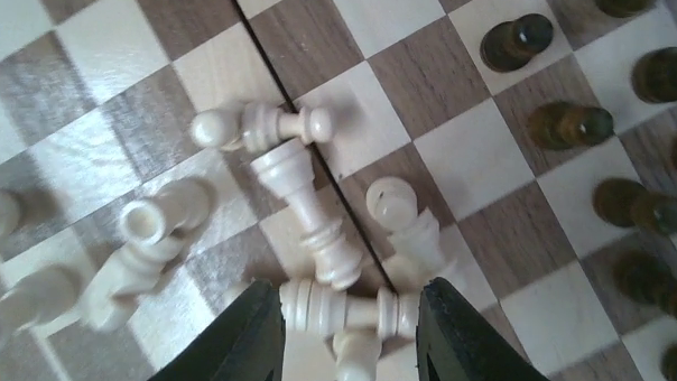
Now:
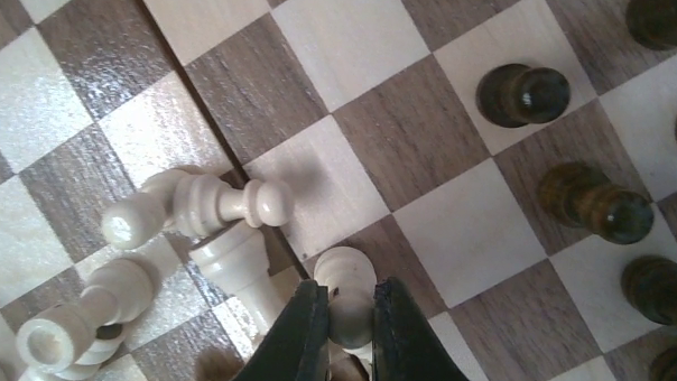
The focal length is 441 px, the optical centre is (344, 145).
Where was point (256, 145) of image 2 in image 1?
[304, 83]
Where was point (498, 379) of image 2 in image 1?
[495, 280]
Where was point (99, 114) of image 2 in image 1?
[175, 57]
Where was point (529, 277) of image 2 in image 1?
[521, 195]
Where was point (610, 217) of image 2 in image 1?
[582, 127]
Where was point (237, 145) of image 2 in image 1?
[289, 83]
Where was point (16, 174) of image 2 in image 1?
[99, 106]
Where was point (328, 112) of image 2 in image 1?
[364, 58]
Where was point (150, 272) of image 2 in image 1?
[209, 191]
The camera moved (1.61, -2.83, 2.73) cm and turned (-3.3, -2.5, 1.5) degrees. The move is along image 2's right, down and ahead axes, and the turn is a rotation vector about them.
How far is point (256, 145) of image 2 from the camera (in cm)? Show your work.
Match in image 1: (304, 83)
Lens distortion: small
Corrected for the turn = (304, 83) rotated by (3.3, 2.5, -1.5) degrees = (321, 58)
Parallax in y = 58 - 145 = -87 px
Pixels from centre = 58 - 145 = -87 px
Depth = (focal length * move down - pixels from centre * move ahead) / parallax = (441 * (-2.83) - (-87) * 2.73) / (-87) = (-1248.03 - (-237.51)) / (-87) = -1010.52 / (-87) = 11.6 cm
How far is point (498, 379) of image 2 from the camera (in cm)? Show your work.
Match in image 1: (495, 280)
Lens distortion: small
Corrected for the turn = (495, 280) rotated by (3.3, 2.5, -1.5) degrees = (517, 250)
Parallax in y = 250 - 379 = -129 px
Pixels from centre = 250 - 145 = 105 px
Depth = (focal length * move down - pixels from centre * move ahead) / parallax = (441 * (-2.83) - 105 * 2.73) / (-129) = (-1248.03 - 286.65) / (-129) = -1534.68 / (-129) = 11.9 cm
